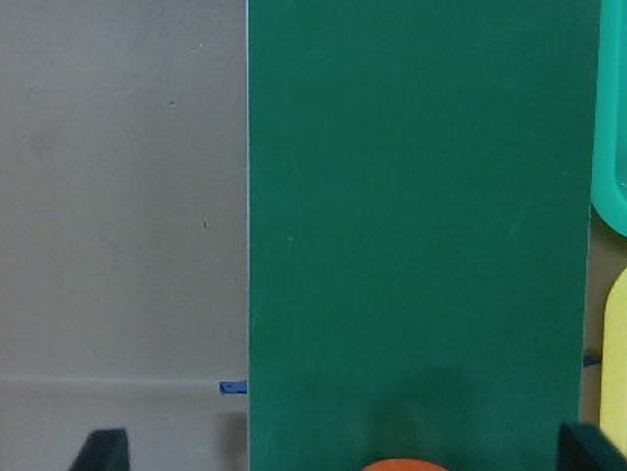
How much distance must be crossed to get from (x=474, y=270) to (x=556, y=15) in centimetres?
11.2

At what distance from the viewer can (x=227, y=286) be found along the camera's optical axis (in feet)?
1.260

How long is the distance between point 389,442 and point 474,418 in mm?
39

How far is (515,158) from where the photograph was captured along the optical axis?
0.992 ft

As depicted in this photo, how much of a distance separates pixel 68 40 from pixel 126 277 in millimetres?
130

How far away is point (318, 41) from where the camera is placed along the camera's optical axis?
0.953ft

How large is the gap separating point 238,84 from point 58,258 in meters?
0.136

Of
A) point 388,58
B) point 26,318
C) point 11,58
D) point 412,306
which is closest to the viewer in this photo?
point 388,58

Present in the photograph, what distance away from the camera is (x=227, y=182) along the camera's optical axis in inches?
14.70

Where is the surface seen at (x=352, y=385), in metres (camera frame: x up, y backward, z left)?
(-0.066, -0.319, -0.017)

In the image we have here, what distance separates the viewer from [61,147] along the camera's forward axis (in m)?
0.368

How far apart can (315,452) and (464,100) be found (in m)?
0.168

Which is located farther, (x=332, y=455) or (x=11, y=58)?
(x=11, y=58)

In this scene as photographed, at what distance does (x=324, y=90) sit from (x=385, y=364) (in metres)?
0.123

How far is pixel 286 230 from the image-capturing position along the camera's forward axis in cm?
30.5

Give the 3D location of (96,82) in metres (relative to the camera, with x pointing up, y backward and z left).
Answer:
(0.080, -0.362, 0.114)

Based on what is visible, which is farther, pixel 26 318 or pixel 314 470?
pixel 26 318

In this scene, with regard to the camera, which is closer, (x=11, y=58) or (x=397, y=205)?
(x=397, y=205)

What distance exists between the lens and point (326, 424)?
0.322 m

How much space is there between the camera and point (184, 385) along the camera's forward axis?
1.293ft

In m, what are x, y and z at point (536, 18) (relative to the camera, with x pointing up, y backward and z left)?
(0.090, -0.291, -0.093)

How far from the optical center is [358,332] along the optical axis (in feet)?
1.032

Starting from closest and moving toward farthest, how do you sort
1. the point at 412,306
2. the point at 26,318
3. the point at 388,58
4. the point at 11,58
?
1. the point at 388,58
2. the point at 412,306
3. the point at 11,58
4. the point at 26,318
